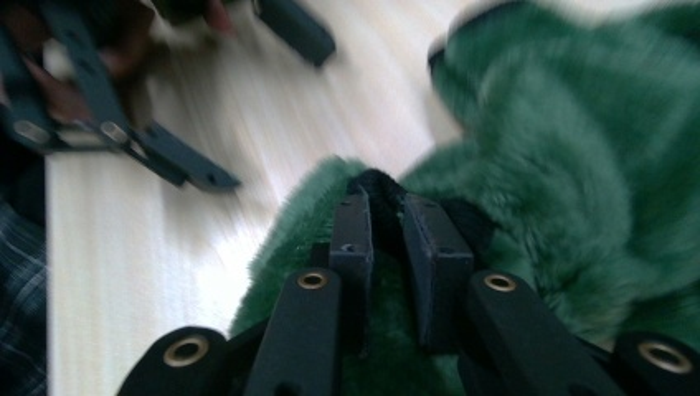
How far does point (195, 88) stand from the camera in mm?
201

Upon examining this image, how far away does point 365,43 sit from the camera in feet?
0.64

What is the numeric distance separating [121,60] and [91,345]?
0.456 ft

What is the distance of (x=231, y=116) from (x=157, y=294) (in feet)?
0.30

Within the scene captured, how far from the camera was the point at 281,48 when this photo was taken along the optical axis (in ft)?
0.67

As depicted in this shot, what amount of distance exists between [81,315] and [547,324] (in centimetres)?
17.3

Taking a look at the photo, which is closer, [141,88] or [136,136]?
[136,136]

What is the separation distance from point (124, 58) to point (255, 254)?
0.13 m

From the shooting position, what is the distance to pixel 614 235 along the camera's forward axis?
9.1cm

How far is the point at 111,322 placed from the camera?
0.477 ft

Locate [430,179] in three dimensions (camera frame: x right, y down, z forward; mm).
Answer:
(29, -7, 129)

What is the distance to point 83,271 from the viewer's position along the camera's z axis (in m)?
0.16

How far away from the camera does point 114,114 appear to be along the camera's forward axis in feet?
0.42

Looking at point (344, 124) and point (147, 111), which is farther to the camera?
point (147, 111)

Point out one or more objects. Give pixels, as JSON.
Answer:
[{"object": "plush cloth", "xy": [578, 180]}]

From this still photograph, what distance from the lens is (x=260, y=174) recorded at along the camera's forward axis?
167mm

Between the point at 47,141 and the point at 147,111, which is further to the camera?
the point at 147,111

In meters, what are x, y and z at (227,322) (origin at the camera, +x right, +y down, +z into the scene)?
(-0.045, 0.046, 0.131)
